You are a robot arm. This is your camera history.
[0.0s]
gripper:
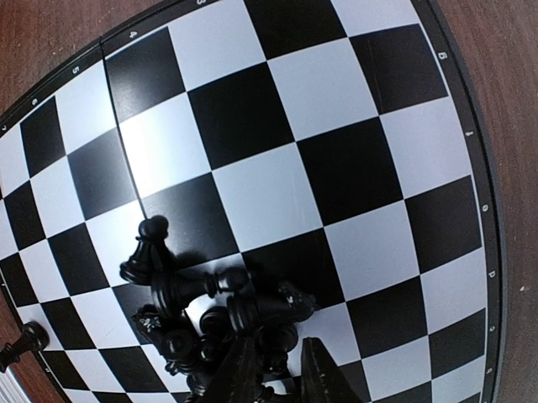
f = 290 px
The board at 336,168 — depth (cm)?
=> Roughly 9.7 cm from the viewpoint.
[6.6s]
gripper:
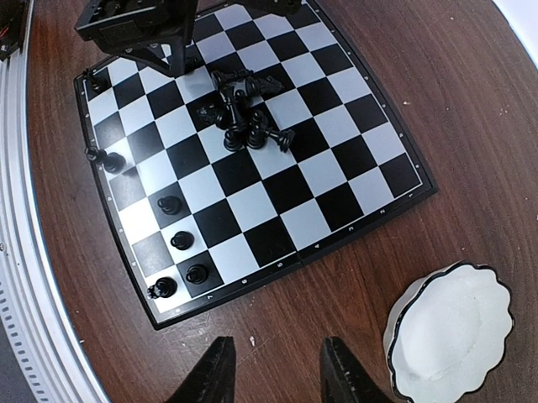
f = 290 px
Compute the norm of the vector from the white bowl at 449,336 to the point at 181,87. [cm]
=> The distance is about 35.6 cm.
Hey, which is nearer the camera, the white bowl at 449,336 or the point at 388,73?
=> the white bowl at 449,336
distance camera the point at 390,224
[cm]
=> 24.4 cm, roughly.
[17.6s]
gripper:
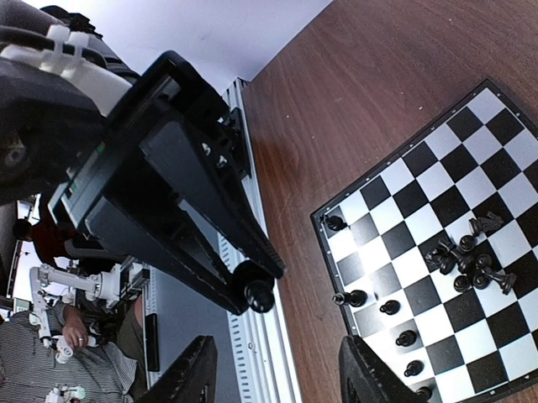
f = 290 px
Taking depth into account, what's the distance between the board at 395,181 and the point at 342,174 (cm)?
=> Just about 8.9 cm.
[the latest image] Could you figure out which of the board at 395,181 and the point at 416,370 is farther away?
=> The board at 395,181 lies farther out.
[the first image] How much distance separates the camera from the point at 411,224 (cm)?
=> It's roughly 9.8 cm from the lens.
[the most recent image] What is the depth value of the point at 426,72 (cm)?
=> Depth: 30.5 cm.
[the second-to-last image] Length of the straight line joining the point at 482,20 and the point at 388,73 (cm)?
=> It's about 22.3 cm.
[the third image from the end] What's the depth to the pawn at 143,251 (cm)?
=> About 9.8 cm from the camera.
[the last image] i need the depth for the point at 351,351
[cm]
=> About 8.2 cm from the camera.
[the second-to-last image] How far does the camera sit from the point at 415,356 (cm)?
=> Approximately 22.2 cm.
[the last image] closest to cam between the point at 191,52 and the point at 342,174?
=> It looks like the point at 342,174 is nearer.
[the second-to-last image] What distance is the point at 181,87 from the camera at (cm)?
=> 24.3 cm from the camera.
